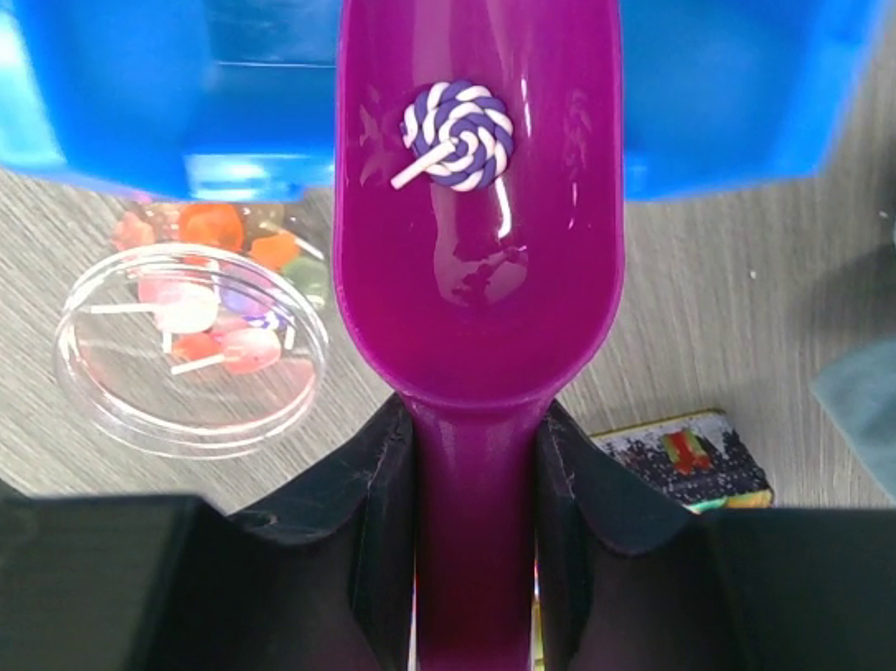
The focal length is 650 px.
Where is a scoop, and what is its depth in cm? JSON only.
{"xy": [479, 294], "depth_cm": 13.0}
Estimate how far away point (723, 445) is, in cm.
34.5
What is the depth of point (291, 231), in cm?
24.9
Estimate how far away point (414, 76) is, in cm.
12.7
